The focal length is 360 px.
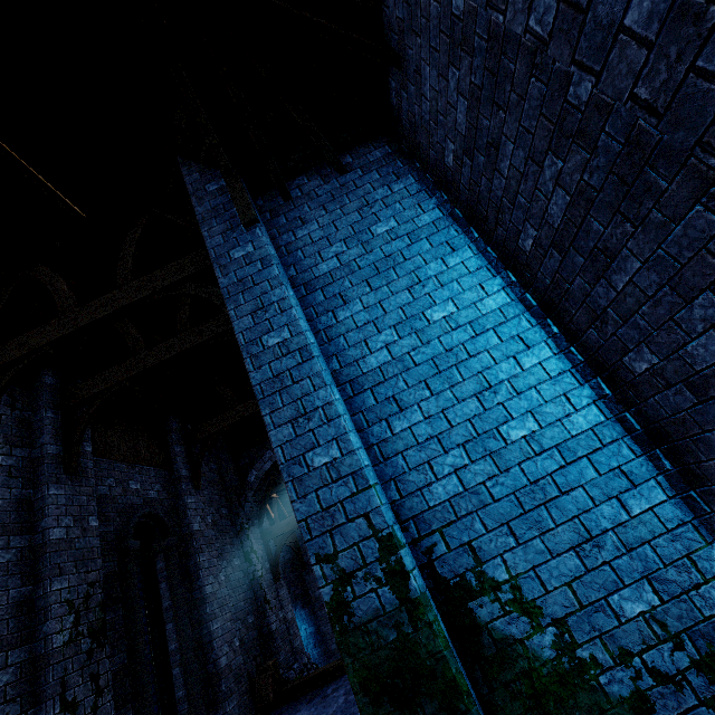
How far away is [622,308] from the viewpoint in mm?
2922

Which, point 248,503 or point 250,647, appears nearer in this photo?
point 250,647

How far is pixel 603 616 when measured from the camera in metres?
2.87

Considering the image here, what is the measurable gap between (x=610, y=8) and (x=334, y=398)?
10.5ft

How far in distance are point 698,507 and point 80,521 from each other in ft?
28.2

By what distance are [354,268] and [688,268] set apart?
10.8 ft

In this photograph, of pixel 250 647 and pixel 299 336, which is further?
pixel 250 647

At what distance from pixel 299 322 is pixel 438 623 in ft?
10.3

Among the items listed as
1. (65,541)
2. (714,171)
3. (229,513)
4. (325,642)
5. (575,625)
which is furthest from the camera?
(325,642)

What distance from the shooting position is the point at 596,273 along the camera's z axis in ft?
9.90

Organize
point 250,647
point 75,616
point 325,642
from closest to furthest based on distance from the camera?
point 75,616, point 250,647, point 325,642

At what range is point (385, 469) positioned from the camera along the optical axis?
3621 millimetres

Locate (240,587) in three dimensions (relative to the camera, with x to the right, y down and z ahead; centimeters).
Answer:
(-341, 671, 1045)

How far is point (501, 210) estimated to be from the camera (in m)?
3.89

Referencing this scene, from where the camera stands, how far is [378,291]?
4.50 metres

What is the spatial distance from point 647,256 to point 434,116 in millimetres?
3036

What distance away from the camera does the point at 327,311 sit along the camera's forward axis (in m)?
4.51

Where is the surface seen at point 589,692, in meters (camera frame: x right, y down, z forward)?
(1.76, 2.54, 2.71)

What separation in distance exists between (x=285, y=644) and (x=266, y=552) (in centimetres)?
265

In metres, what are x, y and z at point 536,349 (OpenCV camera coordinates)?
(1.93, -0.09, 3.84)

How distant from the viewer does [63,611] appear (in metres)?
5.36

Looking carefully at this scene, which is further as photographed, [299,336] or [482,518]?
[299,336]

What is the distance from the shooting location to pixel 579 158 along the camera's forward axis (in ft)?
8.70
